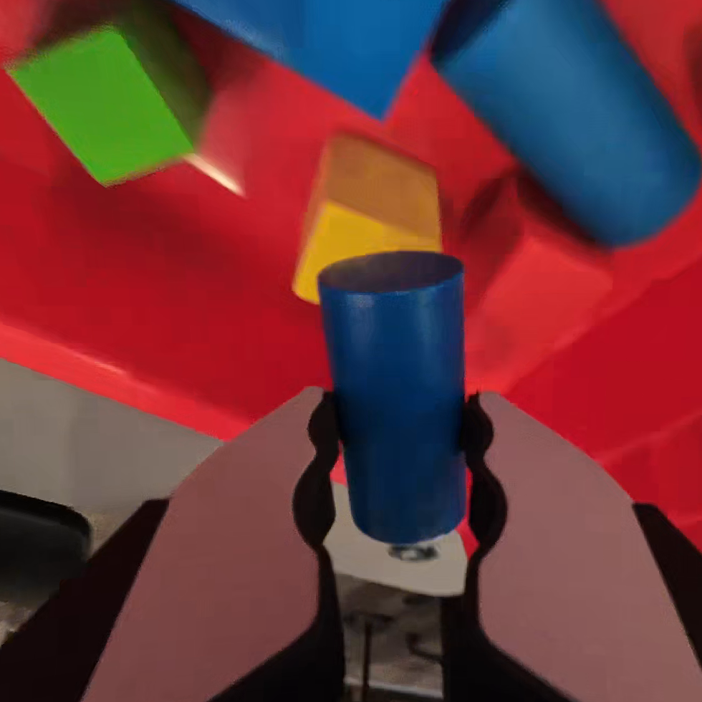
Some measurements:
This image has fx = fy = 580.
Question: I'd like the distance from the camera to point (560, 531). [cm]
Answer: I'd say 8.1 centimeters.

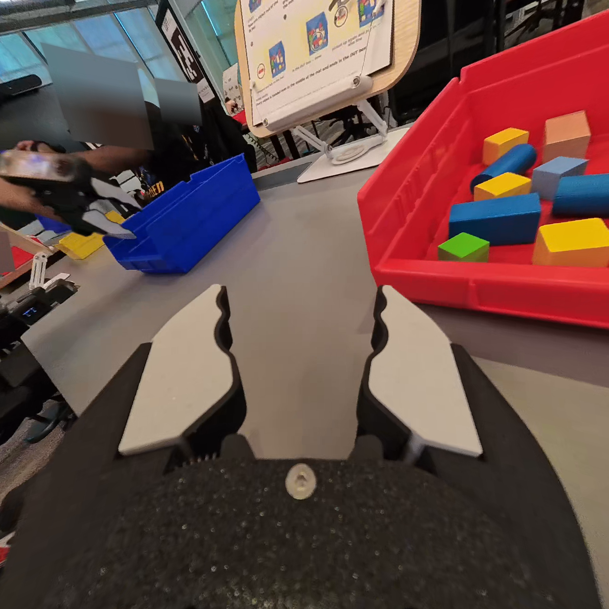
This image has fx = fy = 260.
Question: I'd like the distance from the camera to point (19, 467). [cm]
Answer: I'd say 141.2 centimeters.

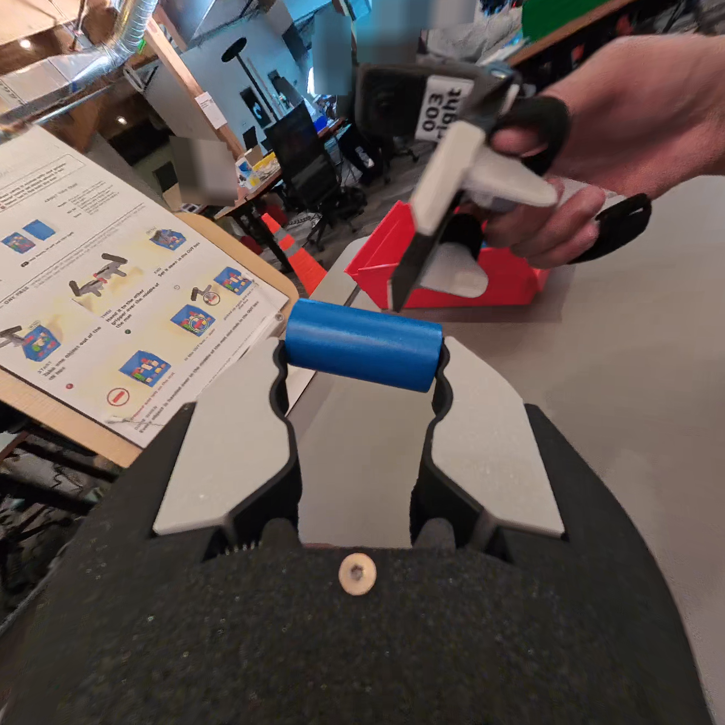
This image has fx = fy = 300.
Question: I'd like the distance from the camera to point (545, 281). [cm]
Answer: I'd say 41.4 centimeters.

